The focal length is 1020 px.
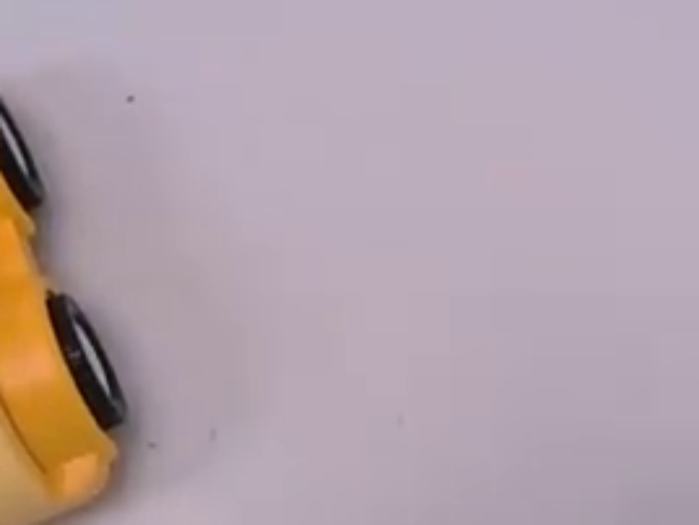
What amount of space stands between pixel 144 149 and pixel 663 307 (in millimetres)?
112

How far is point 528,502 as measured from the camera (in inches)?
7.46

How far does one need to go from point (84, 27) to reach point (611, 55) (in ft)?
0.375

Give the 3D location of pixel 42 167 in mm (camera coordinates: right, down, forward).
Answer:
(-63, -19, 216)

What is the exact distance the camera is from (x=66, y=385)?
0.554 ft

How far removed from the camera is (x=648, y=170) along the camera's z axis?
0.213 metres

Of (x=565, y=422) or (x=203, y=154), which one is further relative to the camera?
(x=203, y=154)

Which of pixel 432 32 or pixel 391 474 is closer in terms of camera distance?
pixel 391 474

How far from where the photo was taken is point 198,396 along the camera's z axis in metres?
0.199

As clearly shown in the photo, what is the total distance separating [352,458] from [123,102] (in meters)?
0.090

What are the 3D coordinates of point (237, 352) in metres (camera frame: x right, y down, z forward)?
(-0.022, 0.018, 0.201)

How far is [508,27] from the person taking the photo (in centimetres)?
22.6

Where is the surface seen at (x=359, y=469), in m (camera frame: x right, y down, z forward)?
(0.002, 0.039, 0.193)

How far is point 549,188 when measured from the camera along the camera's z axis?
212 mm

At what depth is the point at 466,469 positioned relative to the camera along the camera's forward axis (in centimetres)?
19.2

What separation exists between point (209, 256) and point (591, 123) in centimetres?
8.5

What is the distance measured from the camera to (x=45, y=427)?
169mm

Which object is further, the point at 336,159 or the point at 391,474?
the point at 336,159

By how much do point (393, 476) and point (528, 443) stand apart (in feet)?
0.088

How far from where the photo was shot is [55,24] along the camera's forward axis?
22.9 centimetres

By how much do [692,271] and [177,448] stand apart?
109 millimetres
